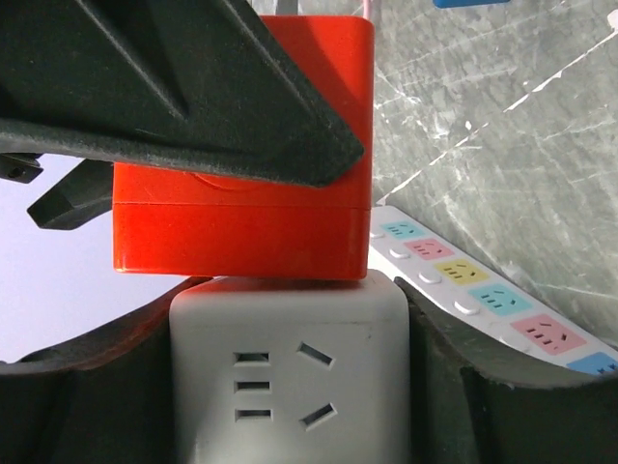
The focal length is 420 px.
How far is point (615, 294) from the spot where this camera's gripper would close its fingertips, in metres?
0.213

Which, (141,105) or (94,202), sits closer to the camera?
(141,105)

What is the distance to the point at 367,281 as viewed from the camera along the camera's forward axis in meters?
0.100

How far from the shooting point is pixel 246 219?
9.2 centimetres

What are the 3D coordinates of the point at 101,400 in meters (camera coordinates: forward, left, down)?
(0.072, 0.036, 0.029)

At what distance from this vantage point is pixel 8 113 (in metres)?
0.083

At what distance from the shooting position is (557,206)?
0.892ft

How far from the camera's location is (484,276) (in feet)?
1.067

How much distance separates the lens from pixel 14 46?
0.083 m

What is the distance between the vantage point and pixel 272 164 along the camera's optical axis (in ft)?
0.272

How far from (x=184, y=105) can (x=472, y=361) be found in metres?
0.074

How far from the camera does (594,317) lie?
0.262 meters

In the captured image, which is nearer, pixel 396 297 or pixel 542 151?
pixel 396 297

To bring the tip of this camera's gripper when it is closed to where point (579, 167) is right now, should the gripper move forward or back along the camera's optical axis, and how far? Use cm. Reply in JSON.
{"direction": "forward", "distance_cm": 10.4}

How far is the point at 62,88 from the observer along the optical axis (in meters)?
0.083

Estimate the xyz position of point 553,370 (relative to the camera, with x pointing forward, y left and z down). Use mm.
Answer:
(69, -42, 24)

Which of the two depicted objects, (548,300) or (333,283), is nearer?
(333,283)

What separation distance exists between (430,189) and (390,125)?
0.090 metres

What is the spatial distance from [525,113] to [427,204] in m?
0.138

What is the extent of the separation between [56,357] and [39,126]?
44 mm

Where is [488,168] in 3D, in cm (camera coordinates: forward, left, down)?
(32.4, -14.1, -5.0)

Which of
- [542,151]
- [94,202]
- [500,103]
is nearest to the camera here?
[94,202]

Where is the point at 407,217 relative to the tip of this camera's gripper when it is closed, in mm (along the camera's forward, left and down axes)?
(280, -104, -33)

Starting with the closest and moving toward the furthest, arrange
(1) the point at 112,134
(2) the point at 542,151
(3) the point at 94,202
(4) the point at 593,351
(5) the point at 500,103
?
(1) the point at 112,134 < (3) the point at 94,202 < (4) the point at 593,351 < (2) the point at 542,151 < (5) the point at 500,103

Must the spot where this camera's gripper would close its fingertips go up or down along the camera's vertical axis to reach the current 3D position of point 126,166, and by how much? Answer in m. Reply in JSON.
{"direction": "up", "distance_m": 0.033}

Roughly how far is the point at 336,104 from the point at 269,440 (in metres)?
0.075

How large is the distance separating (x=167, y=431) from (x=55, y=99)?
0.078 m
